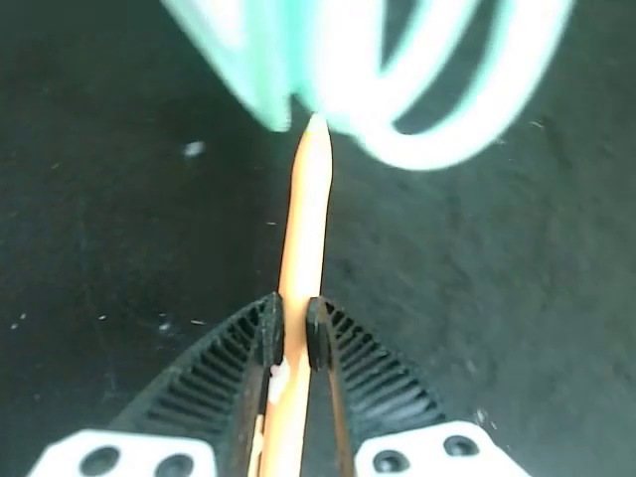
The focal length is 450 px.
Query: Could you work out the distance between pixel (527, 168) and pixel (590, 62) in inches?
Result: 2.3in
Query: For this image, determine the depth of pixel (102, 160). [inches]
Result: 5.9in
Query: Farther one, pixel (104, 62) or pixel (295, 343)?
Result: pixel (104, 62)
